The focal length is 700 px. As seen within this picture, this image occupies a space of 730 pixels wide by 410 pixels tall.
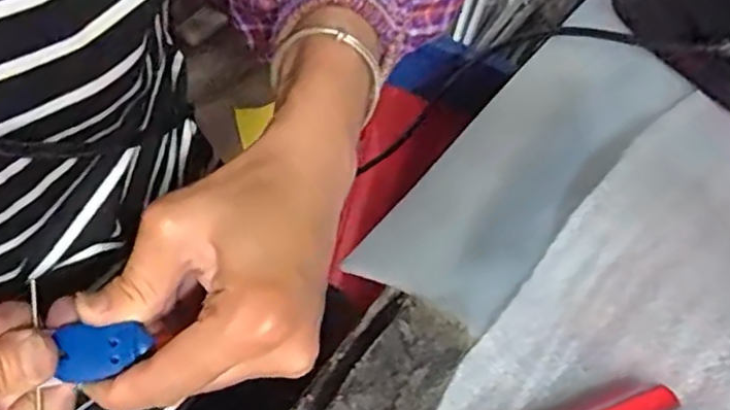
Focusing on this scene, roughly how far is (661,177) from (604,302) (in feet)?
0.272

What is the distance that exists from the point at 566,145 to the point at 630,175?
4.0 centimetres

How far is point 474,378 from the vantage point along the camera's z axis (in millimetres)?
308

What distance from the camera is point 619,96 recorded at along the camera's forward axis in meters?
0.444

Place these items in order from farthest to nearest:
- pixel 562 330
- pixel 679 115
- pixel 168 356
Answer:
pixel 679 115
pixel 562 330
pixel 168 356

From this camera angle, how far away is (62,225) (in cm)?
29.1

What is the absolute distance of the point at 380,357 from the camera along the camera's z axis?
0.290 metres

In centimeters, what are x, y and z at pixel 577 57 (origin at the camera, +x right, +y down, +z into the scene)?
(12.5, -8.8, 46.3)

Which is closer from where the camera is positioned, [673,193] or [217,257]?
[217,257]

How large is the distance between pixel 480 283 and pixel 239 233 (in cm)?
14.2

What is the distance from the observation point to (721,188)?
0.397 meters

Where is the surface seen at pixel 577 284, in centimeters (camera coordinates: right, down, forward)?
(9.7, 3.8, 34.3)

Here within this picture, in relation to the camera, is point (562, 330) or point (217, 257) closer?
point (217, 257)

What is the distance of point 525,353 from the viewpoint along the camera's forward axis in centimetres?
32.0

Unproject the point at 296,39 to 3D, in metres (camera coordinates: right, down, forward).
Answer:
(-0.031, -0.071, 0.313)

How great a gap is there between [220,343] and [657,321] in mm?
207

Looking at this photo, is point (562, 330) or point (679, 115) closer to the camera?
point (562, 330)

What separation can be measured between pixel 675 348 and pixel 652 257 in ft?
0.146

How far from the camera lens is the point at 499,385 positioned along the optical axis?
308mm

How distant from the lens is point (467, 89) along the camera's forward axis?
60.3cm

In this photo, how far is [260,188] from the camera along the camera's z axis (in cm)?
25.0

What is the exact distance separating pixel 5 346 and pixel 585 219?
0.885 ft

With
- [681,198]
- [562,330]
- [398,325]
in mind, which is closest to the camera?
[398,325]
